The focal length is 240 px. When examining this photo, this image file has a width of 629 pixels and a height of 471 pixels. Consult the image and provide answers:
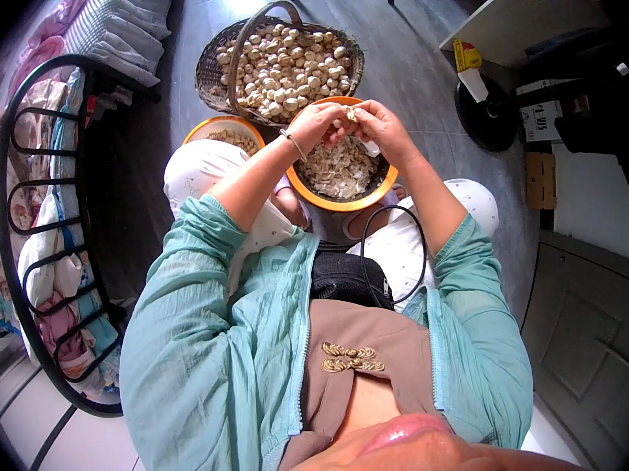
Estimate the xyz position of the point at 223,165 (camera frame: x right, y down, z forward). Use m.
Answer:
(-0.153, -0.120, 0.377)

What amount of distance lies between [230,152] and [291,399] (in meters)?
0.393

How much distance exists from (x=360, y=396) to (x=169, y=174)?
0.418 metres

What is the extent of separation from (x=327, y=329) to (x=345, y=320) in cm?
3.1

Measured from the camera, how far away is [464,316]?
0.838ft

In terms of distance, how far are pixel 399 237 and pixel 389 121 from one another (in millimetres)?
216

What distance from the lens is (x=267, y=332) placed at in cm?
19.2

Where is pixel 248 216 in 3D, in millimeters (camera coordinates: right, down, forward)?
(-100, -29, 359)

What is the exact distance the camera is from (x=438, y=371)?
187 mm

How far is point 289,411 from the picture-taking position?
0.438 feet

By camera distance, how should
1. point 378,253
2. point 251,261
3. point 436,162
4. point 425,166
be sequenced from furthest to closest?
1. point 436,162
2. point 378,253
3. point 251,261
4. point 425,166

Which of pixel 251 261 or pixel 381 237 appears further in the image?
pixel 381 237

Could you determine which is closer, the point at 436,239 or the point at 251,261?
the point at 436,239

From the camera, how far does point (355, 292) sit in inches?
13.77

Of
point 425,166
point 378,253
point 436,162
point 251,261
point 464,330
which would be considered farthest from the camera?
point 436,162

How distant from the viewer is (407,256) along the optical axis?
424 millimetres

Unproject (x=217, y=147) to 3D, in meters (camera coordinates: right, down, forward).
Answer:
(-0.172, -0.157, 0.383)

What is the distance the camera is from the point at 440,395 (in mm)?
163

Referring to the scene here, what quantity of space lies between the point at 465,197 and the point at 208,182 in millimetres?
443

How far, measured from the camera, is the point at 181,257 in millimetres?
253

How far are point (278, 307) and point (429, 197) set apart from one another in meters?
0.278

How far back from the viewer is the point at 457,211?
13.28 inches
